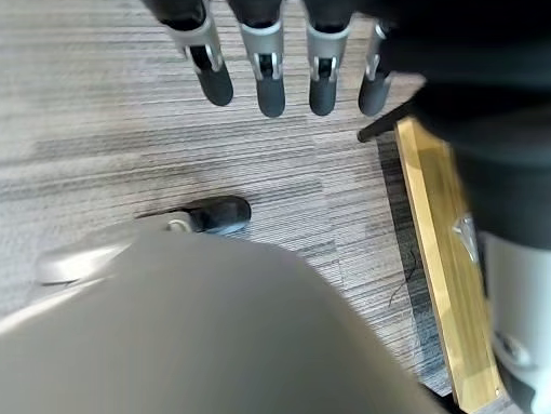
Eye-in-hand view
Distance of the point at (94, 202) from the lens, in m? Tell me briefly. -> The distance between the lens and the point at (94, 202) is 0.537 m.
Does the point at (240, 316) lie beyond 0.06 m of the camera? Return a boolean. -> true
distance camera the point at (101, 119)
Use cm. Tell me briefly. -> In this image, the depth of the point at (101, 119) is roughly 54.8 cm.
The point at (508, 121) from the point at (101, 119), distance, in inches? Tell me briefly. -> As the crow flies, the point at (508, 121) to the point at (101, 119) is 23.3 in.
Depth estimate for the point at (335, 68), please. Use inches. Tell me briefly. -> The point at (335, 68) is at a depth of 6.1 in.
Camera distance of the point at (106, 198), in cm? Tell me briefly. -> The point at (106, 198) lies at roughly 54.2 cm from the camera.
